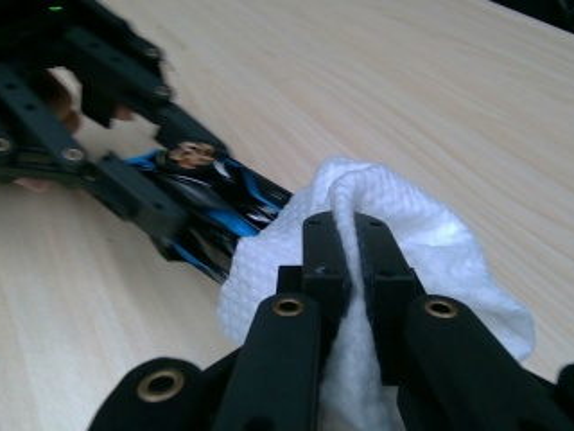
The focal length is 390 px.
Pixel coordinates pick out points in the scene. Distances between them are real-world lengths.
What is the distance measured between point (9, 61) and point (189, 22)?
25.9cm

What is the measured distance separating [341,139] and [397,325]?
20.7 cm

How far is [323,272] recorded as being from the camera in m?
0.074

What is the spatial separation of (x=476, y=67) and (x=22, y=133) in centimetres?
32.5

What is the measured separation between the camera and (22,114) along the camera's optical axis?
0.144m

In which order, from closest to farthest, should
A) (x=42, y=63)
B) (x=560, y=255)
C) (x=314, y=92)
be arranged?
(x=42, y=63) → (x=560, y=255) → (x=314, y=92)

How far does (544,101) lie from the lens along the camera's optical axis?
0.288 meters

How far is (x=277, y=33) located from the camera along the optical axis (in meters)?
0.364

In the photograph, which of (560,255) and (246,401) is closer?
(246,401)

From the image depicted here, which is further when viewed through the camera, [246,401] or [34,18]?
[34,18]

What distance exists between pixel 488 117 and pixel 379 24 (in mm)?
161

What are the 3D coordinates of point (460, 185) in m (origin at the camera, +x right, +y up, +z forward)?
(0.106, 0.018, 0.234)

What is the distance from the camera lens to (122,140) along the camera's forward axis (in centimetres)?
26.9

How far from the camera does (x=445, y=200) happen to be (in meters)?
0.226

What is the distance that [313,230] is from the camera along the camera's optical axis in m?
0.090

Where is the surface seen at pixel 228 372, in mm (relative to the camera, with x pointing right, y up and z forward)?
(-9, -25, 63)

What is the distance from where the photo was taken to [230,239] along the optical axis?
0.160 meters

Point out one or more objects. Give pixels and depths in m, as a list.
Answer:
- bunched white wipe (447, 257): 0.099 m
- car (212, 205): 0.162 m
